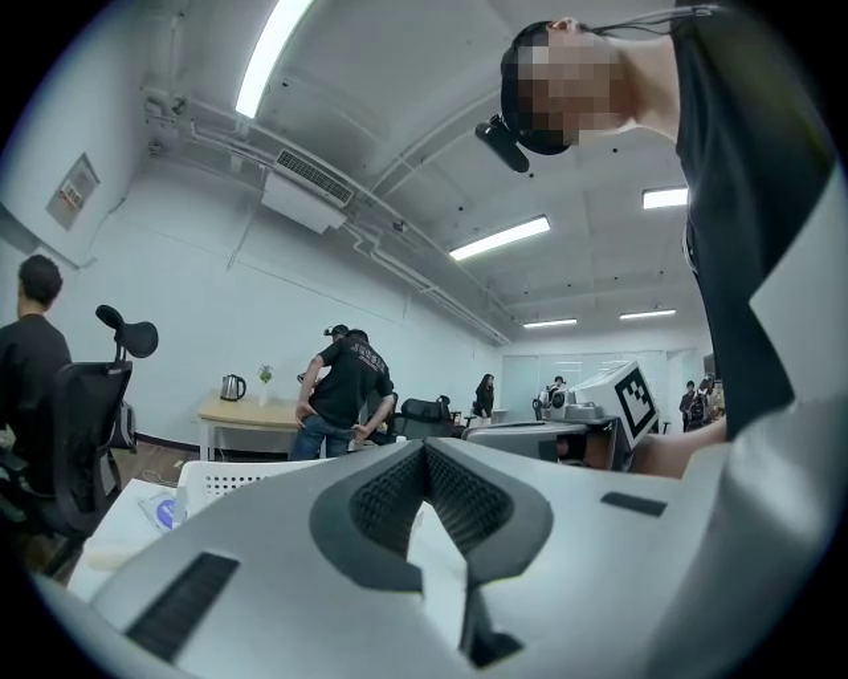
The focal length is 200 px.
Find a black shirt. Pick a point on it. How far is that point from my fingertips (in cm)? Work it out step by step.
Where the fingertips would meet: pixel (437, 432), depth ≈ 11.0 cm
Black shirt: pixel (361, 371), depth ≈ 131.6 cm
Ahead = object depth − fingertip depth = 131.6 − 11.0 = 120.6 cm
Right of the fingertips ≈ -43.7 cm
Down from the fingertips ≈ 16.0 cm
Total distance = √(ahead² + right² + down²) = √(120.6² + (-43.7)² + 16.0²) = 129.3 cm
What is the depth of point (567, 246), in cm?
294.9
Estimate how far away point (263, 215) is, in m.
1.902
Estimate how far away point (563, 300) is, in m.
4.332
